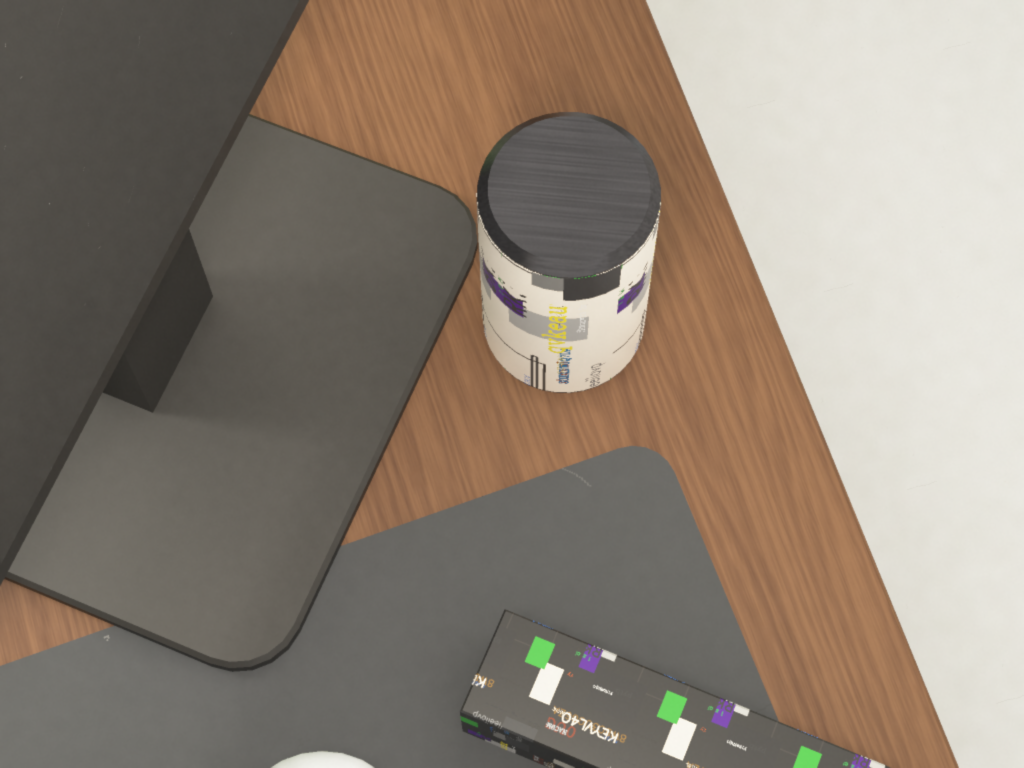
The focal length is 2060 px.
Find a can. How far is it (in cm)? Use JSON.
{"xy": [566, 249], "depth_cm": 72.3}
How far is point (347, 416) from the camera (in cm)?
81.9
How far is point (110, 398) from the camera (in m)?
0.822
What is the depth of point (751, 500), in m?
0.817
